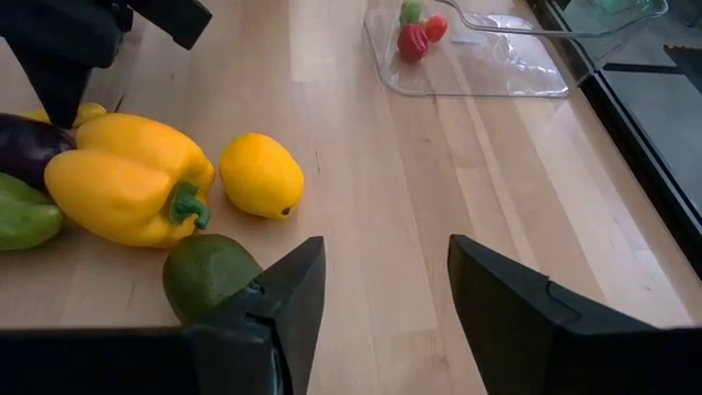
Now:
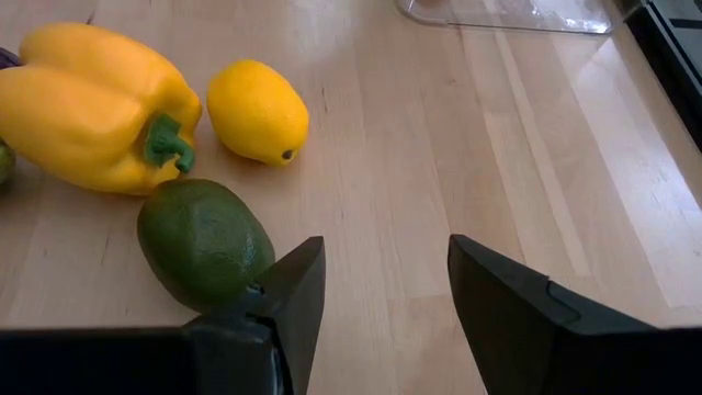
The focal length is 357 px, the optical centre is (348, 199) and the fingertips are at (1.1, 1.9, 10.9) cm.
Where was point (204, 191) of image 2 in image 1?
[218, 244]
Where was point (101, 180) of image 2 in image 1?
[134, 237]
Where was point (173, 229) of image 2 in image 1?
[193, 277]
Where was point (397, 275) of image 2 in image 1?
[381, 315]
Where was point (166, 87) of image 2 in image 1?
[189, 160]
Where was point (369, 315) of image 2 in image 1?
[357, 350]
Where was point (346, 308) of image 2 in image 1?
[337, 346]
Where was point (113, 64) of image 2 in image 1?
[149, 145]
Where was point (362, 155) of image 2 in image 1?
[350, 209]
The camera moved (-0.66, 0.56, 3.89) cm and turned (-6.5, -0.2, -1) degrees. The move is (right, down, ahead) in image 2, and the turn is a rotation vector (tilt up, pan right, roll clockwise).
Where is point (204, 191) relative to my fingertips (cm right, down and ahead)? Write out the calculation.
Match in image 1: (218, 244)
Lens distortion: small
Corrected for the turn = (218, 244) rotated by (6.5, 0.2, 1) degrees = (220, 201)
Disparity in x = 220 - 204 = 16 px
Pixels from centre = 220 - 348 = -128 px
Depth = (focal length × move right - pixels from centre × move ahead) / disparity = (357 × (-0.66) - (-128) × 3.89) / 16 = (-235.62 - (-497.92)) / 16 = 262.3 / 16 = 16.4 cm
Right of the camera = (x - centre x) × depth / focal length = (204 - 348) × 16.4 / 357 = -6.6 cm
Down from the camera = (y - centre y) × depth / focal length = (191 - 199) × 16.4 / 357 = -0.4 cm
Offset = (right, down, depth) - fingertips = (-6.6, -0.4, 16.4) - (1.1, 1.9, 10.9) = (-7.7, -2.3, 5.5) cm
Between the fingers? no
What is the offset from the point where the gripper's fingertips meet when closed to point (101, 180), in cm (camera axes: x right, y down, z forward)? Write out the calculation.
Match in image 1: (134, 237)
Lens distortion: small
Corrected for the turn = (134, 237) rotated by (6.5, 0.2, 1) degrees = (136, 193)
Disparity in x = 136 - 101 = 35 px
Pixels from centre = 136 - 348 = -212 px
Depth = (focal length × move right - pixels from centre × move ahead) / disparity = (357 × (-0.66) - (-212) × 3.89) / 35 = (-235.62 - (-824.68)) / 35 = 589.06 / 35 = 16.8 cm
Right of the camera ≈ -11.8 cm
Down from the camera ≈ -0.9 cm
Offset = (right, down, depth) - fingertips = (-11.8, -0.9, 16.8) - (1.1, 1.9, 10.9) = (-12.9, -2.8, 5.9) cm
Between the fingers? no
